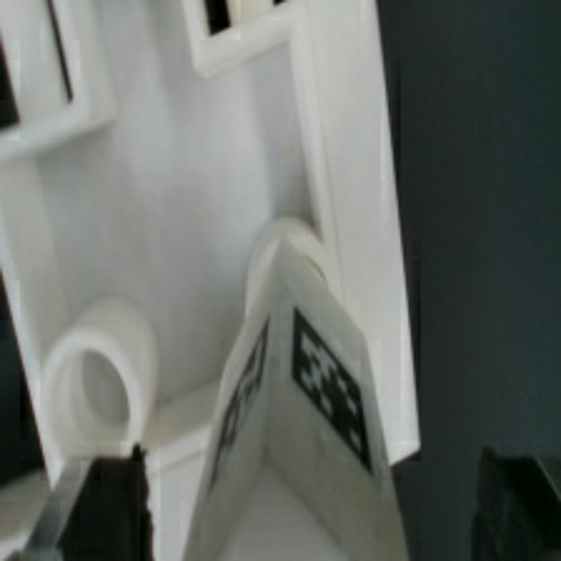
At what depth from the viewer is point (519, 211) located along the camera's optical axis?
16.3 cm

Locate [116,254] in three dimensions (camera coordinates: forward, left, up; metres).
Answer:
(0.150, 0.063, 0.005)

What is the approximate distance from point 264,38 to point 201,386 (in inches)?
3.12

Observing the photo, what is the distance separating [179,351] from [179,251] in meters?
0.023

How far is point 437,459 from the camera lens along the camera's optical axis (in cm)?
17.3

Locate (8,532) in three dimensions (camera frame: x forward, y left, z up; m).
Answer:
(0.134, 0.094, -0.049)

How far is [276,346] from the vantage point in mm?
81

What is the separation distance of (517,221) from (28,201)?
185 millimetres

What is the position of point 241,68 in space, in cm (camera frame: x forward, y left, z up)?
(14.6, 1.6, 4.3)

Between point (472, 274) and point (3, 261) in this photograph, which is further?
point (472, 274)

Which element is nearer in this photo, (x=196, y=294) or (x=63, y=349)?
(x=63, y=349)

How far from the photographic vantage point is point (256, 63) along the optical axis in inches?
5.74

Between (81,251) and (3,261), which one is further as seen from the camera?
(81,251)

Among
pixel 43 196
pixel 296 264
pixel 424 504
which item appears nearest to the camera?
pixel 296 264

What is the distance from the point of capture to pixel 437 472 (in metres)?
0.173

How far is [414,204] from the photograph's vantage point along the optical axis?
15.8 cm

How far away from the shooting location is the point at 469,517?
0.177 m

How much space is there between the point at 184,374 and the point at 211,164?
4.8 centimetres

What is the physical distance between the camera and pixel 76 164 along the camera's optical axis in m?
0.145

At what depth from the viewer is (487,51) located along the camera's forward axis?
154 mm

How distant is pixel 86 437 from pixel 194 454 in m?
0.041

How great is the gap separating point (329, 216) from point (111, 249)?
0.271ft

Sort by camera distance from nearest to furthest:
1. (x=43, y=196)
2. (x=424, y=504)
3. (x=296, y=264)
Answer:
(x=296, y=264) < (x=43, y=196) < (x=424, y=504)
